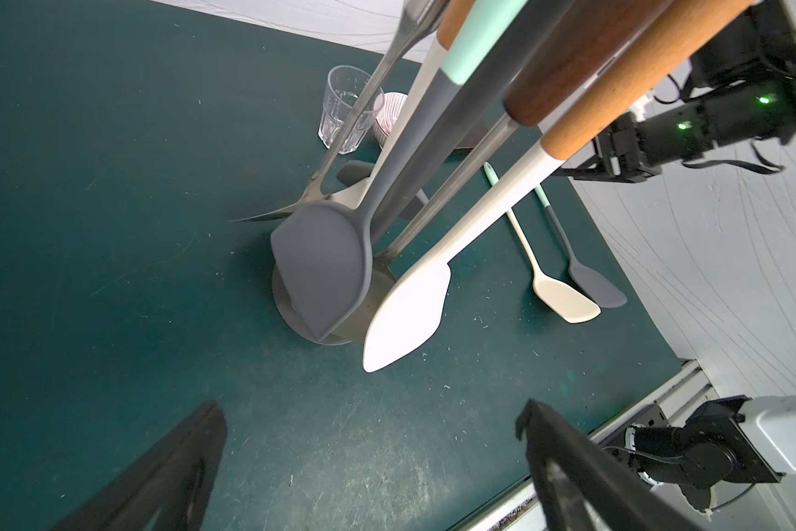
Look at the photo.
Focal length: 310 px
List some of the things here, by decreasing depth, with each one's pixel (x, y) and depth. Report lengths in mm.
- gray spatula: [594, 285]; 552 mm
- white spatula: [572, 306]; 485 mm

